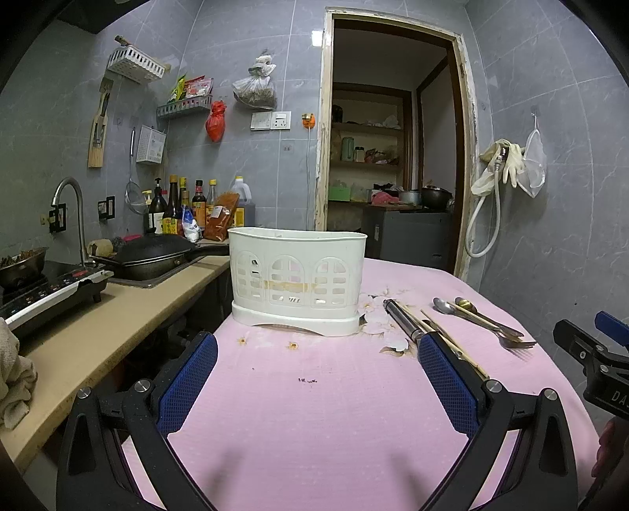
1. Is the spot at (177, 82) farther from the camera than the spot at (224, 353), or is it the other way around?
spot at (177, 82)
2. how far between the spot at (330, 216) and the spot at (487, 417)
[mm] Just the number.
2280
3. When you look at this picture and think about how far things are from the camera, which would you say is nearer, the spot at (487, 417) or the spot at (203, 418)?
spot at (487, 417)
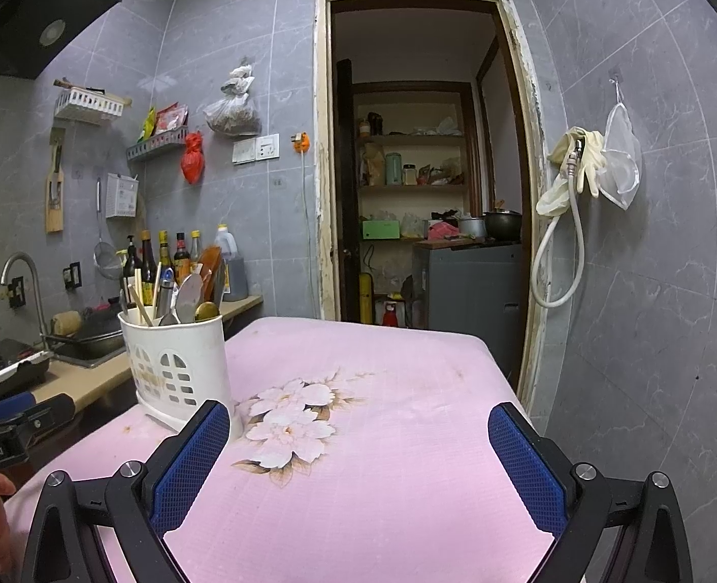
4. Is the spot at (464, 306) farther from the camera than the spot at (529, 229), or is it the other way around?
spot at (464, 306)
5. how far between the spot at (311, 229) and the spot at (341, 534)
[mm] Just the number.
910
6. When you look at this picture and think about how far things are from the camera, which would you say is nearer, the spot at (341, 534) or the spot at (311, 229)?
spot at (341, 534)
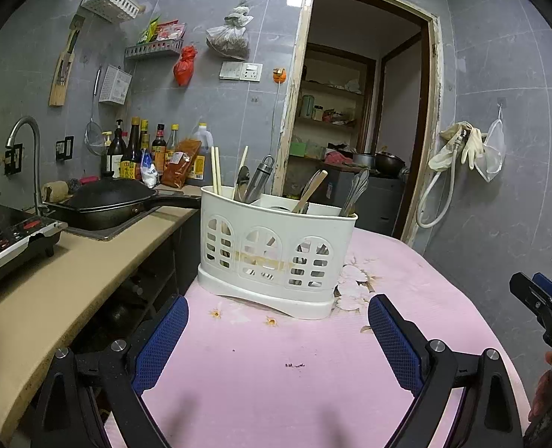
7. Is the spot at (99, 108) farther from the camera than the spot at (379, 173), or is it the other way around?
spot at (379, 173)
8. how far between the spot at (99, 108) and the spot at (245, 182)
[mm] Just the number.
886
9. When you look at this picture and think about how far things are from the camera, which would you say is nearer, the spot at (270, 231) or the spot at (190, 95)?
spot at (270, 231)
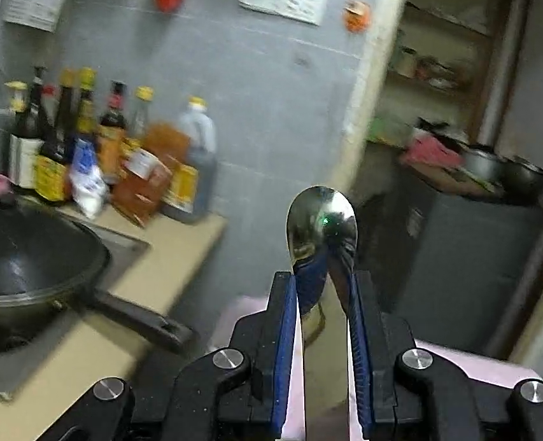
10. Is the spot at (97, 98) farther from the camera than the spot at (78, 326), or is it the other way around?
spot at (97, 98)
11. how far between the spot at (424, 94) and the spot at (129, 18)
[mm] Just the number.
1728
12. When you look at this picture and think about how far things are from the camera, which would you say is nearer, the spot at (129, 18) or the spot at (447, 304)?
spot at (129, 18)
